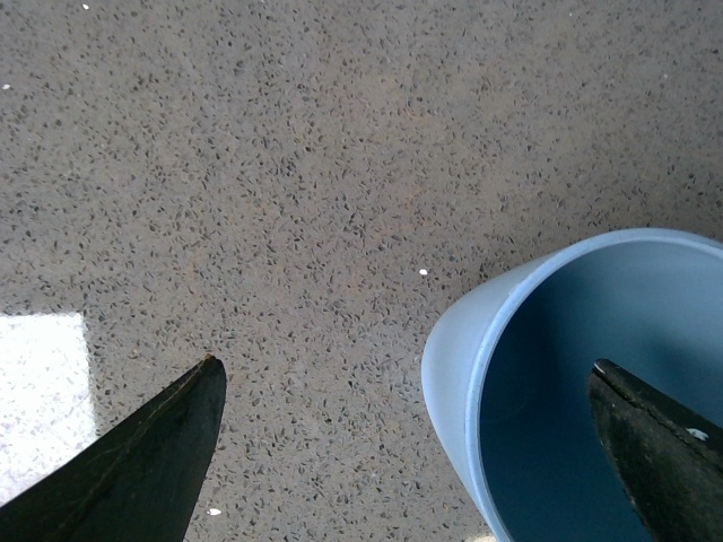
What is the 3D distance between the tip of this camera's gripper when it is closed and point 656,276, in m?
0.068

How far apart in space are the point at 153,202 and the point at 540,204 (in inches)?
6.71

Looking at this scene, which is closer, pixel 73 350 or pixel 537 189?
pixel 73 350

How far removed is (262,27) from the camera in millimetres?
206

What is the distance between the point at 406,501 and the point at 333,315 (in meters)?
0.082

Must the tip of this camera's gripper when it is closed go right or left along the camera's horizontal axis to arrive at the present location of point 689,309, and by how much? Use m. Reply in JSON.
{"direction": "right", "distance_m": 0.073}

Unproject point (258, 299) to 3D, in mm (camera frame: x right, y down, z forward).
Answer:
(-43, 9, 189)

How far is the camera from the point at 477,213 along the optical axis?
20.1cm

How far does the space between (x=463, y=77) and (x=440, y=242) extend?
3.14 inches

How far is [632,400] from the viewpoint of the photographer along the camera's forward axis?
0.085m

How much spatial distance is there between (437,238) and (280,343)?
0.081 meters

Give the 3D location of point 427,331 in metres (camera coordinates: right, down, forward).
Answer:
(0.028, 0.023, 0.193)

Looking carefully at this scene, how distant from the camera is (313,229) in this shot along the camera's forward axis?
0.638ft

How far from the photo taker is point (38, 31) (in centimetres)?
19.9

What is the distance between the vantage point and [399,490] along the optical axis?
18.4 centimetres

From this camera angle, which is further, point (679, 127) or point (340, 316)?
point (679, 127)

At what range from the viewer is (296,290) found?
0.191 meters

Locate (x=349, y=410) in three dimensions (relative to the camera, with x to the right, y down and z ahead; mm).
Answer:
(-5, 55, 186)

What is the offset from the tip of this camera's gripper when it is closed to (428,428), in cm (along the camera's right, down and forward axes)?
(1.9, 4.2, 8.6)

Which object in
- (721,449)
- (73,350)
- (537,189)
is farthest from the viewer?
(537,189)

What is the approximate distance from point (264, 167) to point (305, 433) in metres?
0.114

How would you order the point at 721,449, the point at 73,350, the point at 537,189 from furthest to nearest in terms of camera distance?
the point at 537,189, the point at 73,350, the point at 721,449

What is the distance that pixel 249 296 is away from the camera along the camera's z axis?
0.189 m

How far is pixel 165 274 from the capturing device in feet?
0.616

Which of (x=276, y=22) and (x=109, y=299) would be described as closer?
(x=109, y=299)

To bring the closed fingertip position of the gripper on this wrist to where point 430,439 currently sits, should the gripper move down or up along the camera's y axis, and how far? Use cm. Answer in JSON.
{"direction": "down", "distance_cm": 4.6}

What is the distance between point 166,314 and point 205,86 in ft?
0.335
